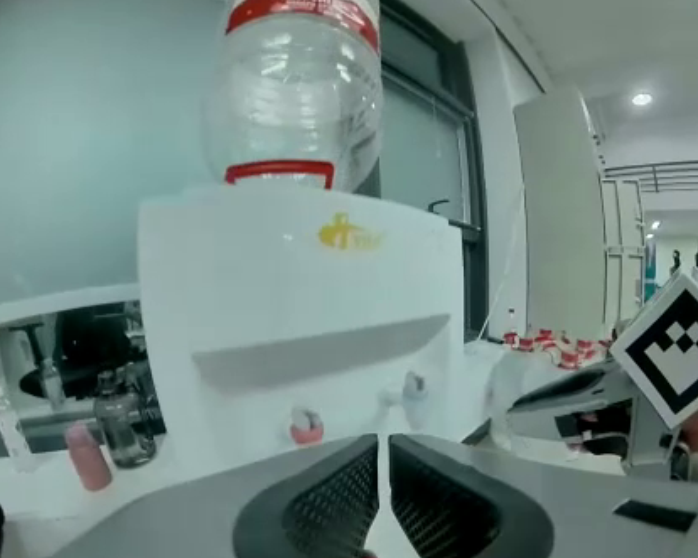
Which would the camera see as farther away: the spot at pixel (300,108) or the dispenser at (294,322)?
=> Ranking the spot at pixel (300,108) and the dispenser at (294,322) by depth, the farther comes out as the spot at pixel (300,108).
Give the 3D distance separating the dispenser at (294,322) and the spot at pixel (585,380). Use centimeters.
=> The dispenser at (294,322) and the spot at pixel (585,380) are 24.2 cm apart.
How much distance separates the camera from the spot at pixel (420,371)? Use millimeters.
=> The estimated depth of the spot at pixel (420,371) from the camera is 268 mm.
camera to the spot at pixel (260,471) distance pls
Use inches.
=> In camera coordinates, the spot at pixel (260,471) has a depth of 2.7 in.
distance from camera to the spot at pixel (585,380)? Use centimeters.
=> The distance between the lens and the spot at pixel (585,380) is 15.0 cm.
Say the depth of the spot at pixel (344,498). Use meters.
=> Along the camera's viewing axis, the spot at pixel (344,498) is 0.069 m out.
